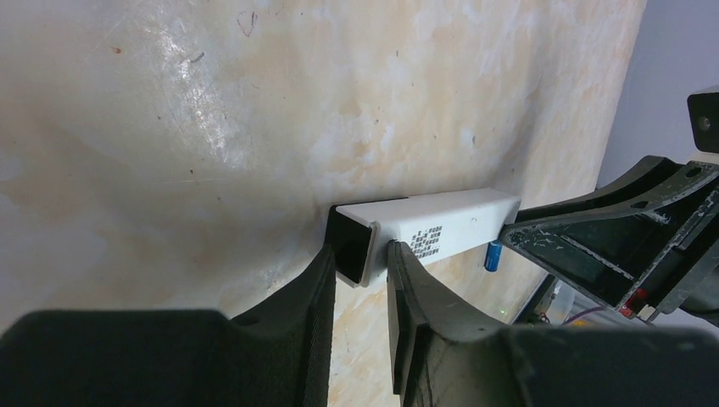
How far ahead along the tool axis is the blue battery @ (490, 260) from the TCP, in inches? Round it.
3 inches
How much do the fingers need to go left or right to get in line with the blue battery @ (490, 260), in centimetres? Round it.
right by 10 centimetres
